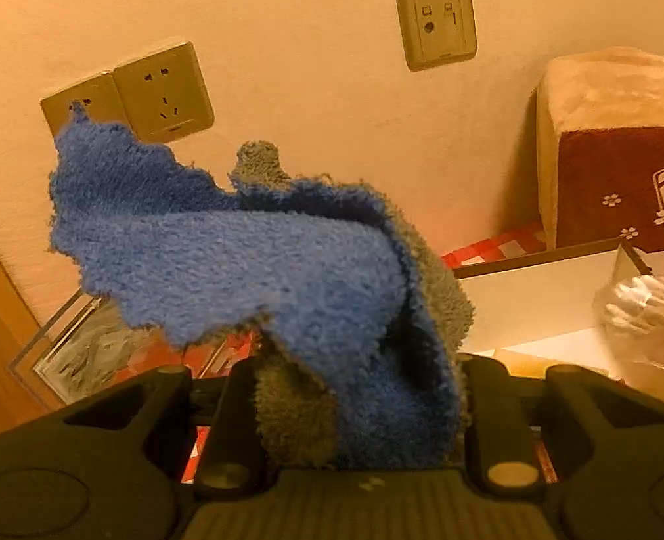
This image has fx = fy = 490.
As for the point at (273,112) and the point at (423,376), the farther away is the point at (273,112).
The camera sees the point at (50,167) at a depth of 461 millimeters.
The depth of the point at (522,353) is 471 millimeters.
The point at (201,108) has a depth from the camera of 468 millimeters.
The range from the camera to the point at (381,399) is 74 millimeters.
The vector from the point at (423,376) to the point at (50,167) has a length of 515 millimeters.
